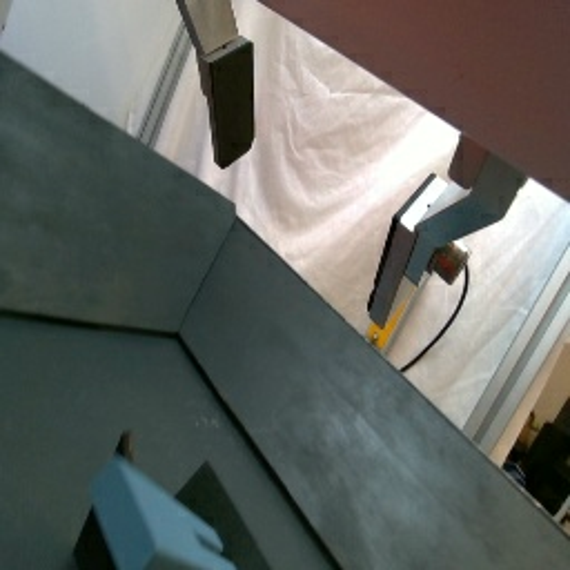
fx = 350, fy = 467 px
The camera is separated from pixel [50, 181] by 38.7 cm.
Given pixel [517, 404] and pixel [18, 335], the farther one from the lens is pixel [517, 404].
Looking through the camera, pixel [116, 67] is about 92.3 cm away.
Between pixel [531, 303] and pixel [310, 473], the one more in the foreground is pixel [310, 473].
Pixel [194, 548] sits 18.8 cm from the camera.
